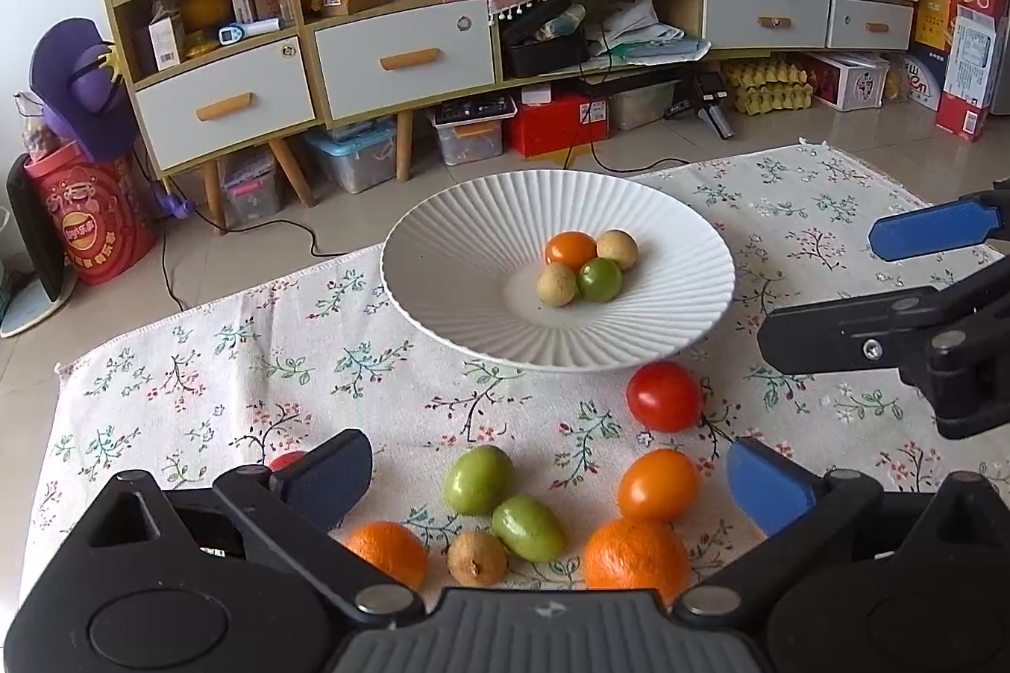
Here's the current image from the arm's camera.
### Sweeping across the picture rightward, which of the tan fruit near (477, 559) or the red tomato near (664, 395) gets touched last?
the red tomato

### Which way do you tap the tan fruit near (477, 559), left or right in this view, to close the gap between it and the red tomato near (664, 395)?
right

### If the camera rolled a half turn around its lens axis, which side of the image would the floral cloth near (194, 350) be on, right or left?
right

